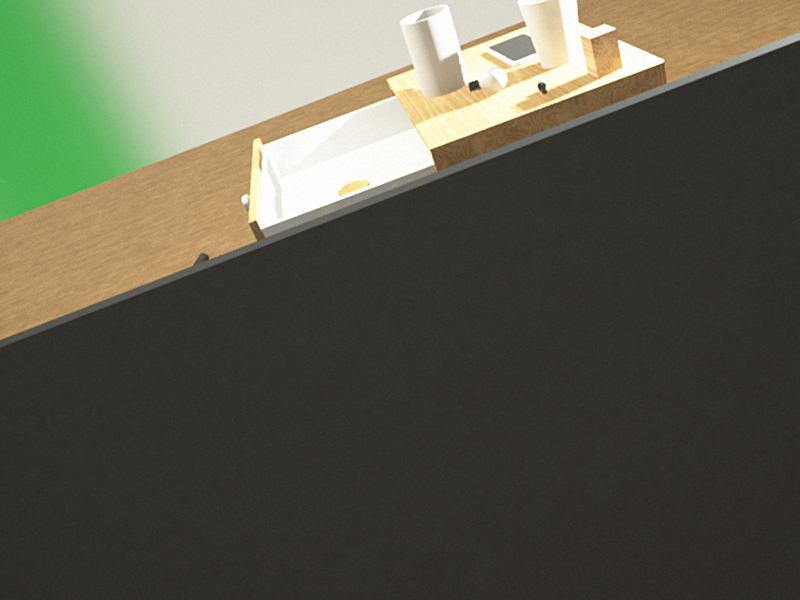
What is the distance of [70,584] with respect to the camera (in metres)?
0.966

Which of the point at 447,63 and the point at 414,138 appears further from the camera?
the point at 414,138

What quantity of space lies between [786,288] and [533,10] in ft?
1.642

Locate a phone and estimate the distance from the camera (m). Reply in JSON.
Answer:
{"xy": [515, 50], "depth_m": 1.244}

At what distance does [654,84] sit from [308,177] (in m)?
0.604

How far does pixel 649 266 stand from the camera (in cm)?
90.4

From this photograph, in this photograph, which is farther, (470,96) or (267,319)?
(470,96)

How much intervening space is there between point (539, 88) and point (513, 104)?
43 millimetres

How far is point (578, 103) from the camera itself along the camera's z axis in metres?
1.015

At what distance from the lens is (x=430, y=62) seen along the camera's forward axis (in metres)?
1.170

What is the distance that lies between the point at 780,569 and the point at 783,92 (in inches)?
29.42

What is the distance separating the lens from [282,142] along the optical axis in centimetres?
138.0

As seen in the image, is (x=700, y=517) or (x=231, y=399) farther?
(x=700, y=517)

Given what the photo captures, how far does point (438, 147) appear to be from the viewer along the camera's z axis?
39.93 inches

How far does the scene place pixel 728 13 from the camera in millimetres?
4424

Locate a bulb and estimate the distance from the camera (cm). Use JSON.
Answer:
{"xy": [489, 80], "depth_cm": 110.4}

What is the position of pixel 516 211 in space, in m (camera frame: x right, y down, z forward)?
(0.125, -0.095, 0.842)

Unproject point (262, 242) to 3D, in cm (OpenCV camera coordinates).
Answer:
(-14.4, -6.0, 81.9)

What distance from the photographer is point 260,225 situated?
3.454 feet
